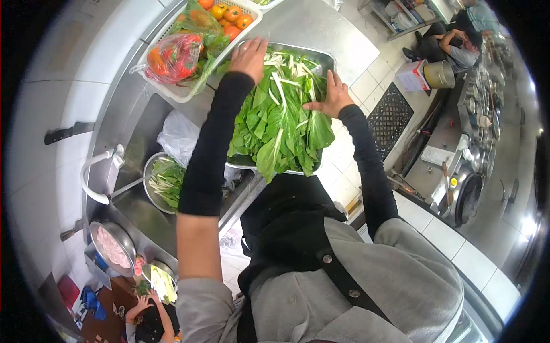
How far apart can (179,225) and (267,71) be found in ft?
1.39

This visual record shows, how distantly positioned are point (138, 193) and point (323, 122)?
1094mm

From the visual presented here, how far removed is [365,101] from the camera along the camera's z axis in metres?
1.39

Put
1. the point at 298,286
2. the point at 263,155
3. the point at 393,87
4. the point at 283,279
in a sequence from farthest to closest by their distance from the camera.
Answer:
the point at 393,87, the point at 263,155, the point at 283,279, the point at 298,286

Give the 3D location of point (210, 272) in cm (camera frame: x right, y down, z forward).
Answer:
(-10.6, 14.8, 22.5)

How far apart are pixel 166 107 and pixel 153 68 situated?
434 millimetres

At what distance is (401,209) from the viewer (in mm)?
1020

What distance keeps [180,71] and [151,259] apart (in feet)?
3.06

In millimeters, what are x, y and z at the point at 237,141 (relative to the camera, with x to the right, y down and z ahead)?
(-126, -102, 506)

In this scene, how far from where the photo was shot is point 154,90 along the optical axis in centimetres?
46.3

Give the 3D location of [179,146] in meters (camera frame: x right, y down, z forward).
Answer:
(-0.425, -0.126, 0.655)

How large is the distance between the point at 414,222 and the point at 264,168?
1.04 metres

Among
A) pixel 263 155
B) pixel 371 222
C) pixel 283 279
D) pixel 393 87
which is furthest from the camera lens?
pixel 393 87

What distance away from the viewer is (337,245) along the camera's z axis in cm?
26.9

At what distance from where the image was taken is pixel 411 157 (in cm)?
141.6

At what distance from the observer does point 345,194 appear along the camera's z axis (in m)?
1.62

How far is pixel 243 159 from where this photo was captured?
1.794ft

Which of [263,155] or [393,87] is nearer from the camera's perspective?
[263,155]

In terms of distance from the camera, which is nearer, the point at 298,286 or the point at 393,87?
the point at 298,286

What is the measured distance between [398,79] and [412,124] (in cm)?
52.5

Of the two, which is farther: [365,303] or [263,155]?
[263,155]

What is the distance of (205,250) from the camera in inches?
9.26

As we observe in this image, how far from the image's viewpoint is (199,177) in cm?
28.6
